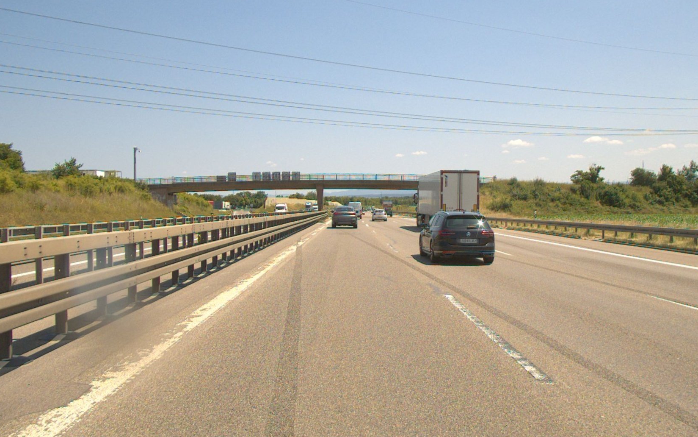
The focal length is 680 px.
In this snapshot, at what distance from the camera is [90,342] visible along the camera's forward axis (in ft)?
25.4

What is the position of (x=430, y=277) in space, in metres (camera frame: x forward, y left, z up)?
(15.10, -1.79, -1.24)

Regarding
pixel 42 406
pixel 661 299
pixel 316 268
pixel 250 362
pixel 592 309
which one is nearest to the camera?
pixel 42 406

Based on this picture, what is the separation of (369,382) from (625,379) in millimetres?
2339

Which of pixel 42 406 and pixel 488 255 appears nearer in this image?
pixel 42 406

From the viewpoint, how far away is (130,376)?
245 inches

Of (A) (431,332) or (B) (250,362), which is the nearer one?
(B) (250,362)

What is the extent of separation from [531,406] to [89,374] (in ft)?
12.8

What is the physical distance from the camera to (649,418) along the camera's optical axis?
196 inches

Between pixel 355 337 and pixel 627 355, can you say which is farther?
pixel 355 337

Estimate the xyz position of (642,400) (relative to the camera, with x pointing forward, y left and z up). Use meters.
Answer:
(5.43, -2.34, -1.39)

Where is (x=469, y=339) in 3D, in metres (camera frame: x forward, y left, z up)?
(8.02, -1.41, -1.35)

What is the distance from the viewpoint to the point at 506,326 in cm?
891

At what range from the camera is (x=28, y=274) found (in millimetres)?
16515

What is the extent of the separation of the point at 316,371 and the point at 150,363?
1650 mm

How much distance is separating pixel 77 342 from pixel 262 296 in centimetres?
419

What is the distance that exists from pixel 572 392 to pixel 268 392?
100 inches

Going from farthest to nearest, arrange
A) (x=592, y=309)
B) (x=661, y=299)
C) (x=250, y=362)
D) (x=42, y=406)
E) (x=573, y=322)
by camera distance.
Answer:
(x=661, y=299), (x=592, y=309), (x=573, y=322), (x=250, y=362), (x=42, y=406)

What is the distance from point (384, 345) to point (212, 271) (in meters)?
9.10

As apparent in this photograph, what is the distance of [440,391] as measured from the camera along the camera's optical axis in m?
5.79

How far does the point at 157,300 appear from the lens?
37.1ft

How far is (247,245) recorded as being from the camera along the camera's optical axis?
22606mm

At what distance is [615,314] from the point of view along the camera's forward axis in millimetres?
9926
